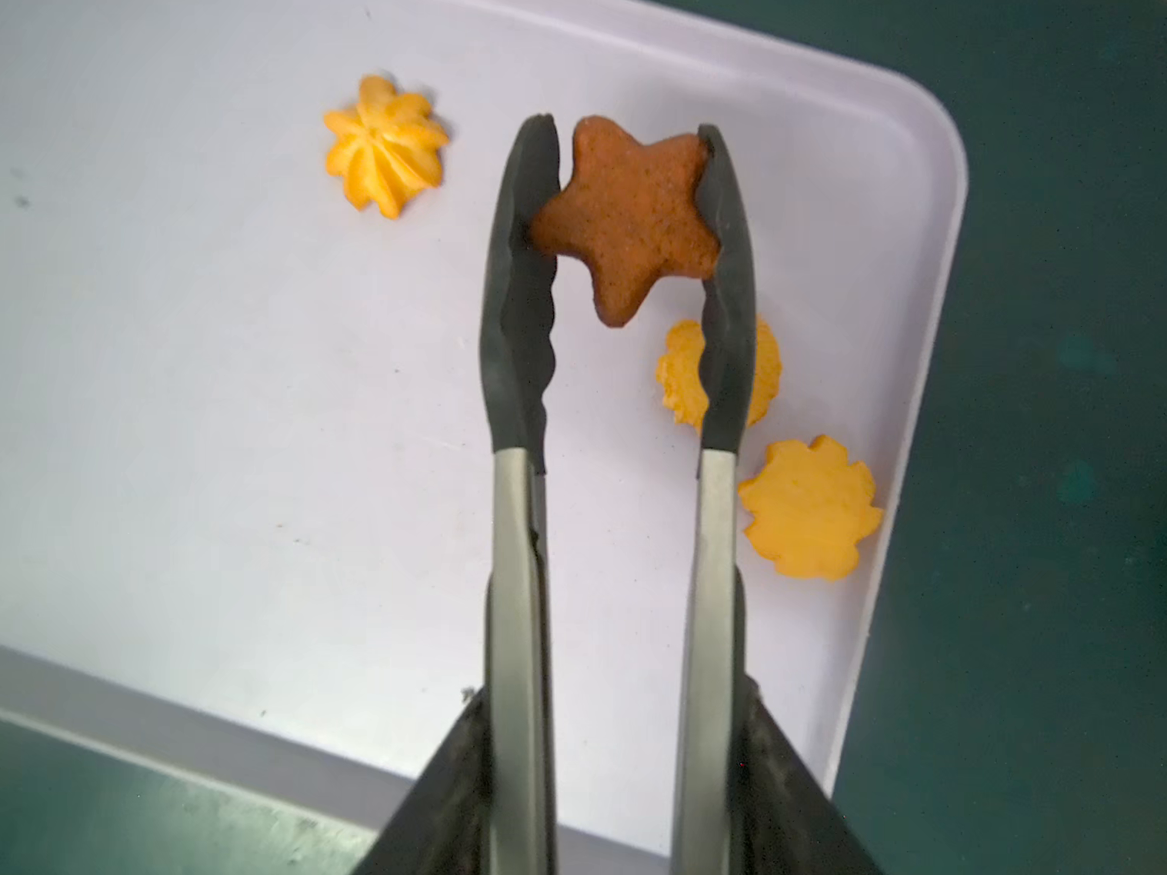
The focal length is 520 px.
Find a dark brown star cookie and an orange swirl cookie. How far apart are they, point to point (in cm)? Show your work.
Dark brown star cookie: at (628, 211), depth ≈ 11.1 cm
Orange swirl cookie: at (388, 144), depth ≈ 18.0 cm
Gap in the image plane ≈ 9.5 cm
Depth gap = 18.0 - 11.1 = 6.9 cm
Distance = √(gap in the image plane² + depth gap²) = √(9.5² + 6.9²) = 11.7 cm
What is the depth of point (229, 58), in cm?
19.7
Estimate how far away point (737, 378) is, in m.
0.089
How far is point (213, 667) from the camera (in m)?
0.179
